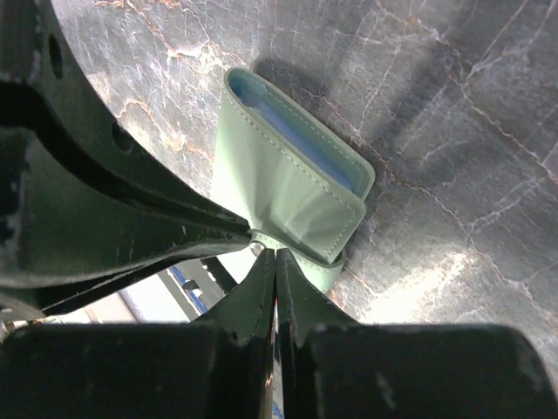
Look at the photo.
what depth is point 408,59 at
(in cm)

Somewhere near 10.5 centimetres.

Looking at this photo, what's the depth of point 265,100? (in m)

It's about 0.147 metres away.

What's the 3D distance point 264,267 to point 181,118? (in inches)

Looks like 5.3 inches.

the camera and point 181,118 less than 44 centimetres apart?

Yep.

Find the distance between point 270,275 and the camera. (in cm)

10.9 centimetres or so.

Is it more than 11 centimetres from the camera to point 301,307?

Nope.

